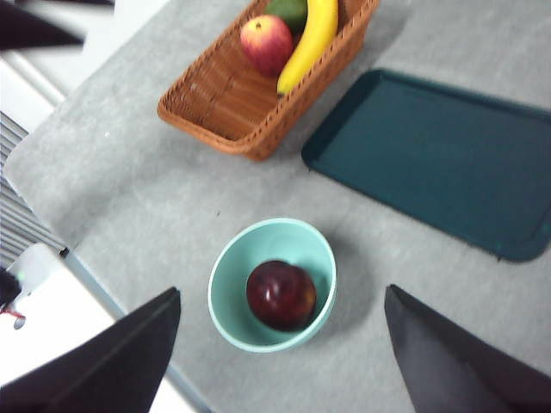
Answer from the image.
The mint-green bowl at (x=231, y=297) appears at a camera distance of 0.362 m.
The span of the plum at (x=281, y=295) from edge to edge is 0.061 m.
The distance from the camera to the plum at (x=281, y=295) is 0.319 m.
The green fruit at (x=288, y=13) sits 0.527 m from the camera.
